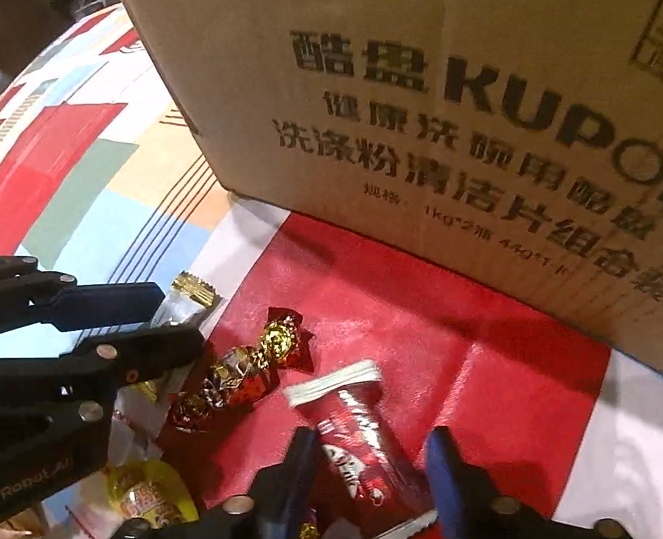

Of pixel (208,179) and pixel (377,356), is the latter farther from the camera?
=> no
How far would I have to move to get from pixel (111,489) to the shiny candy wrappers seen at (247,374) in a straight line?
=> 7.6 cm
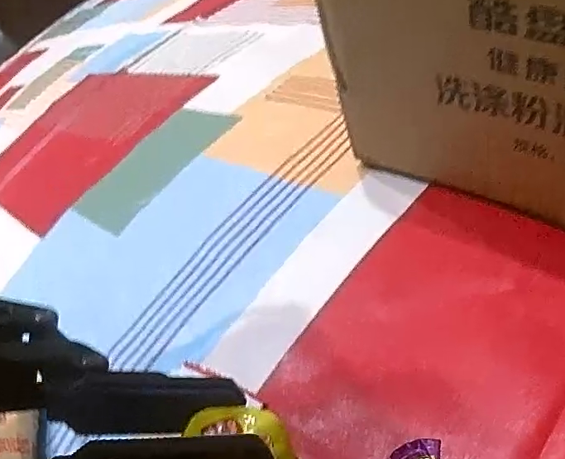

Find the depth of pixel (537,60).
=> 14.3 cm
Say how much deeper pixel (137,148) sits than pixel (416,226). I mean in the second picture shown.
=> 14.2 cm
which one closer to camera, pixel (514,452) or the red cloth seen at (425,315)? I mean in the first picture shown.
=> pixel (514,452)
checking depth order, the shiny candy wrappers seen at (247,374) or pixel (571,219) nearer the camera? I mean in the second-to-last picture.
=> pixel (571,219)
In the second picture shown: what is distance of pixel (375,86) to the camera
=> 20.3 cm
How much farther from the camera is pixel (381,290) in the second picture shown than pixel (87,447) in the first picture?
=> 13.1 cm
